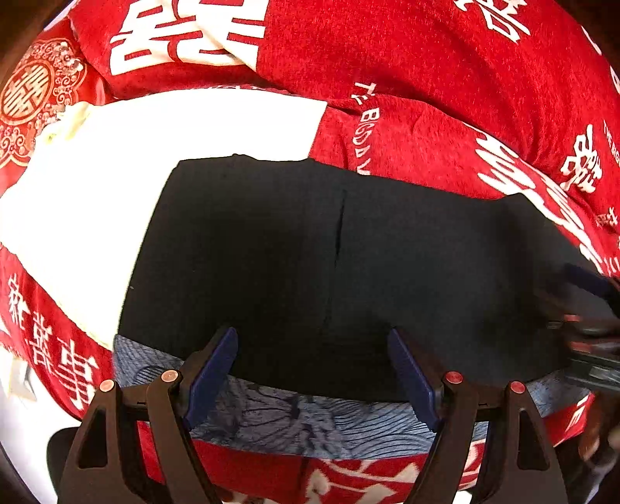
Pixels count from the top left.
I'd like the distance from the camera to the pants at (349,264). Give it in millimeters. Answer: About 142 mm from the camera.
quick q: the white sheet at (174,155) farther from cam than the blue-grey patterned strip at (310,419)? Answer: yes
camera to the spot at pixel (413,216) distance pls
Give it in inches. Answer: Estimated at 6.3 in.
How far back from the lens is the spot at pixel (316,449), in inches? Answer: Estimated at 3.7 in.
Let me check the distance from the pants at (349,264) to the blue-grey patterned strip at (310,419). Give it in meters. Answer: They're about 0.091 m apart.
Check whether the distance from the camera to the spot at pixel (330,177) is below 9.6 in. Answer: yes
